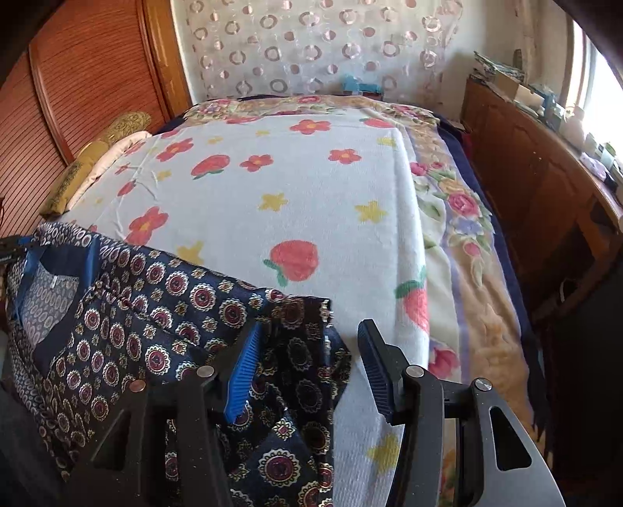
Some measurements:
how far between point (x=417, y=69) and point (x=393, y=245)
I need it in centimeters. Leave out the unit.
197.1

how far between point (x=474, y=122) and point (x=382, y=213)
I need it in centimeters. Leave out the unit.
183.8

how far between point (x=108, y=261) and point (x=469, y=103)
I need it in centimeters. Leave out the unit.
212.3

